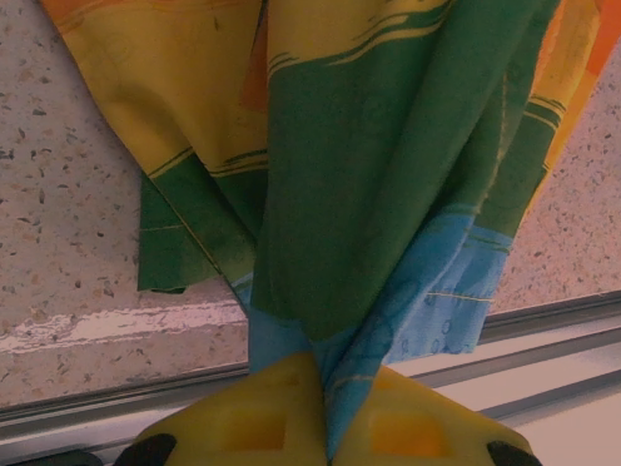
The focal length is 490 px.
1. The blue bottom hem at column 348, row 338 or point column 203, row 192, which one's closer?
blue bottom hem at column 348, row 338
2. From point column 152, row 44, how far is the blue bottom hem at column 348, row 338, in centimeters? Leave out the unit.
12.9
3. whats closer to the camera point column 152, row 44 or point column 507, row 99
point column 507, row 99
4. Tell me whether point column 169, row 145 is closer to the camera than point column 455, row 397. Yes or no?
yes
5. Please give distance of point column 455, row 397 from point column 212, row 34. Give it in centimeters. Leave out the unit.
21.3
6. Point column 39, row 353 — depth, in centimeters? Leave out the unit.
17.5
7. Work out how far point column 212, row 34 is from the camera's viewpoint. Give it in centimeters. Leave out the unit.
16.7
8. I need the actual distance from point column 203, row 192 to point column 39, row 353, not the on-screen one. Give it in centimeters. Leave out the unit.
8.0
